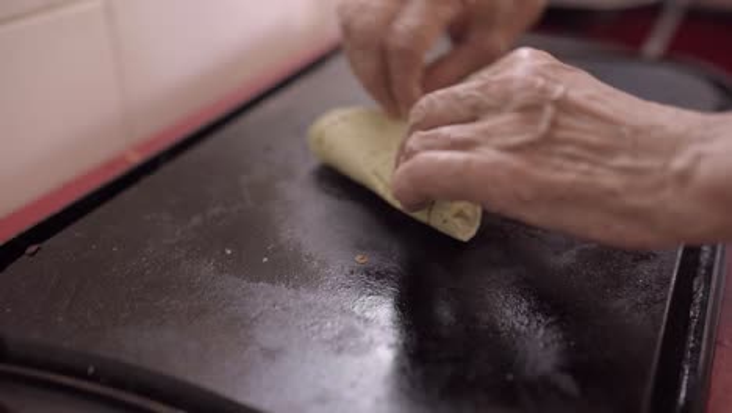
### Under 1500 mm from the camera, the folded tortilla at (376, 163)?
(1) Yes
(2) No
(1) Yes

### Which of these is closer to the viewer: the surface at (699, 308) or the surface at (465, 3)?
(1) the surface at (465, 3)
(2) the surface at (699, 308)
(2) the surface at (699, 308)

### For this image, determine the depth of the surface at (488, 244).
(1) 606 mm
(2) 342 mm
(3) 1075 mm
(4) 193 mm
(1) 606 mm

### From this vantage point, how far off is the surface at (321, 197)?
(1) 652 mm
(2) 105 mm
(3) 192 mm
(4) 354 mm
(1) 652 mm

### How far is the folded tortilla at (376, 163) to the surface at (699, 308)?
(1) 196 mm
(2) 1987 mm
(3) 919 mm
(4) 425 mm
(1) 196 mm

